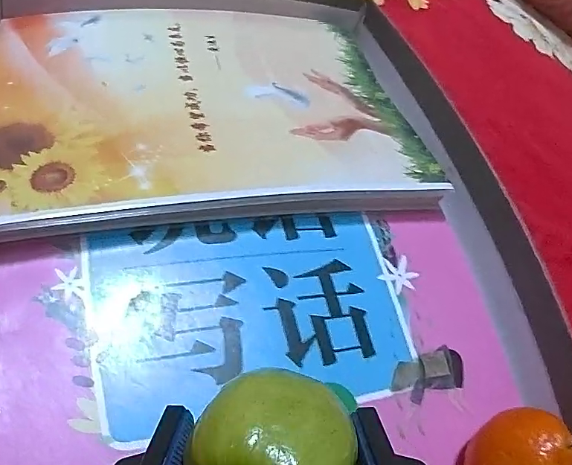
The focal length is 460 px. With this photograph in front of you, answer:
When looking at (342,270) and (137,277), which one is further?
(342,270)

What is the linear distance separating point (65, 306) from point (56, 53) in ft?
0.41

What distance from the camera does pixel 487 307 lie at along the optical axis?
0.19 meters

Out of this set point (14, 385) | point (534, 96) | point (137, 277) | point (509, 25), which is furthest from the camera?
point (509, 25)

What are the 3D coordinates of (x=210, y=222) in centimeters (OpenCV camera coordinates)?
(-2.7, -0.4, 16.8)

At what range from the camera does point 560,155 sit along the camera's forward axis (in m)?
0.28

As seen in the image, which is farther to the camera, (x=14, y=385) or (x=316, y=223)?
(x=316, y=223)

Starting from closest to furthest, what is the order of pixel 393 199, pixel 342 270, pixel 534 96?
pixel 342 270 → pixel 393 199 → pixel 534 96

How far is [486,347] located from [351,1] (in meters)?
0.22

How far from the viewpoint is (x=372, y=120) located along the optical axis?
8.68 inches

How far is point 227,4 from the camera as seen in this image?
0.789 ft

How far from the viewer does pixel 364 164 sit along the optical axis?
0.643 ft

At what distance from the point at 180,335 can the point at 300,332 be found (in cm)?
4.1

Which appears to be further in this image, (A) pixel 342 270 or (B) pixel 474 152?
(B) pixel 474 152

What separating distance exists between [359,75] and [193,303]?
164 millimetres

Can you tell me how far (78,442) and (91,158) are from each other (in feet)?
0.32

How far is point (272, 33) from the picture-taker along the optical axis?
241 millimetres

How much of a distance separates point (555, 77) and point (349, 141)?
0.28 meters

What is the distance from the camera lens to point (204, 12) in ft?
0.77

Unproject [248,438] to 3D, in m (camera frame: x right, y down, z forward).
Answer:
(-0.008, 0.041, 0.085)

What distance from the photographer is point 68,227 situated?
0.14 metres

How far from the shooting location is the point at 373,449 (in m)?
0.09

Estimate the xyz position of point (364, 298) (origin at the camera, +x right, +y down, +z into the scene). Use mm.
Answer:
(30, 25, 171)
